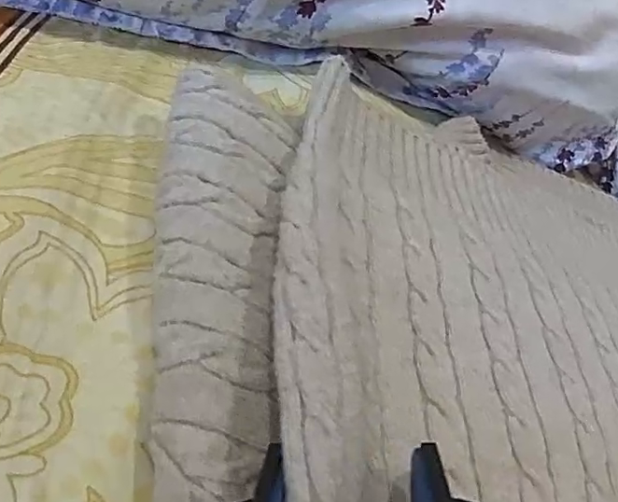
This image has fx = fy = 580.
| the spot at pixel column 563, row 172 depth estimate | 330 mm |
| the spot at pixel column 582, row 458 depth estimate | 161 mm |
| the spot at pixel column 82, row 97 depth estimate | 208 mm |
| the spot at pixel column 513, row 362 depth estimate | 178 mm |
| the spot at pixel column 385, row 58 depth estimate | 286 mm |
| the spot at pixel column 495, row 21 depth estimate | 255 mm |
